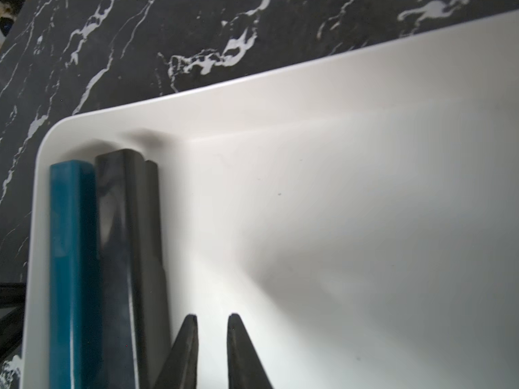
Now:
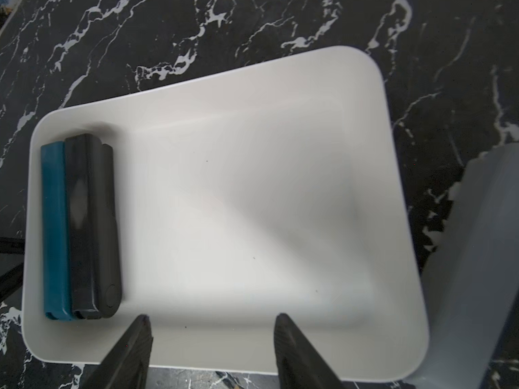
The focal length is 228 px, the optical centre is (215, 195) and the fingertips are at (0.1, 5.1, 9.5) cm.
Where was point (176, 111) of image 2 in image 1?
[227, 120]
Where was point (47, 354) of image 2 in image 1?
out of view
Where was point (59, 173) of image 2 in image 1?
[69, 205]
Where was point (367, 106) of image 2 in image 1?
out of view
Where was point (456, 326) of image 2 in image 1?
out of view
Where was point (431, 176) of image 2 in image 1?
out of view
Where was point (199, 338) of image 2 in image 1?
out of view
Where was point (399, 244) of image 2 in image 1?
out of view
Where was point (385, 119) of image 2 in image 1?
out of view
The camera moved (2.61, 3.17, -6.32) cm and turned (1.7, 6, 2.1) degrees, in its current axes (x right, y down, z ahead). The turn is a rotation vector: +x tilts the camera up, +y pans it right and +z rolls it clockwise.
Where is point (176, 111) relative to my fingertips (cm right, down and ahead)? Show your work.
Same point in image 1: (227, 120)
Lens distortion: small
With the camera's turn undone = (227, 120) rotated by (-1.7, -6, -2.1) degrees = (200, 127)
Disparity in x = 200 - 176 = 24 px
Pixels from centre = 200 - 215 = -15 px
Depth = (focal length * move right - pixels from centre * move ahead) / disparity = (228 * 2.61 - (-15) * (-6.32)) / 24 = (595.08 - 94.8) / 24 = 500.28 / 24 = 20.8 cm
Right of the camera: about -3.6 cm
Down from the camera: about -7.1 cm
From the fingertips = (right, down, depth) - fingertips = (-3.6, -7.1, 20.8) - (0.1, 5.1, 9.5) = (-3.7, -12.2, 11.3) cm
Between the fingers? no
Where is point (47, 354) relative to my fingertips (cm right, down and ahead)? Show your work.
Same point in image 1: out of view, so can't triangulate
Estimated depth: about 17.1 cm
Right of the camera: about -12.7 cm
Down from the camera: about 11.2 cm
From the fingertips = (right, down, depth) - fingertips = (-12.7, 11.2, 17.1) - (0.1, 5.1, 9.5) = (-12.8, 6.1, 7.6) cm
Between the fingers? no
